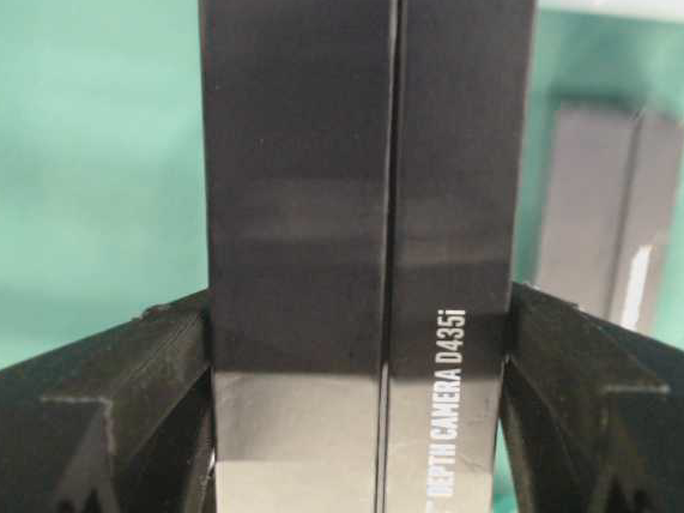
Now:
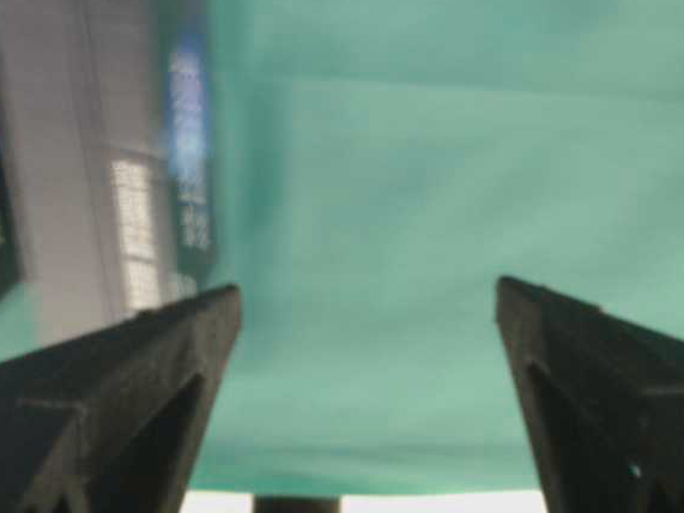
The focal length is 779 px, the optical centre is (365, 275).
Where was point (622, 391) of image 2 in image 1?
on the gripper
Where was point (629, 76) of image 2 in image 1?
out of view
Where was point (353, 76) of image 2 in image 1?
out of view
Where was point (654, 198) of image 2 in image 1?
out of view
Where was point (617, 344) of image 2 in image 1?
on the gripper
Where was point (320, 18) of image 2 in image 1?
out of view
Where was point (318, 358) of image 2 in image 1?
out of view
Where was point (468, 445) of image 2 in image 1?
out of view
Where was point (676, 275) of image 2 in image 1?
out of view
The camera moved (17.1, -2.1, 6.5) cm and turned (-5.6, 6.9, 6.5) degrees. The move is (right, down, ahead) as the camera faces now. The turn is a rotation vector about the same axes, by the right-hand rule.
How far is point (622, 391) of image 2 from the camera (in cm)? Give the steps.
Match in image 1: it moves with the camera, so can't triangulate
Depth ~ 9.6 cm
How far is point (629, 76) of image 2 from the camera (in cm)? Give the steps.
Match in image 1: out of view, so can't triangulate
Depth ~ 33.8 cm
